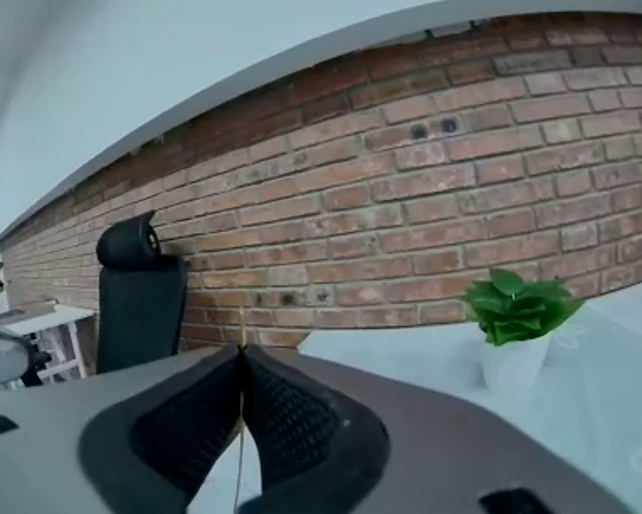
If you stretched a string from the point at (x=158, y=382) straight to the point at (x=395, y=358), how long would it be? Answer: Close to 50.0cm.
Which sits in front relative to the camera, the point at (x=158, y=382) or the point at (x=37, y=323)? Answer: the point at (x=158, y=382)
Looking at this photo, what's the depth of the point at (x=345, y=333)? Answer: It's 64.4cm away.
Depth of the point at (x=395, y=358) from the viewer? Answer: Close to 50.5cm.
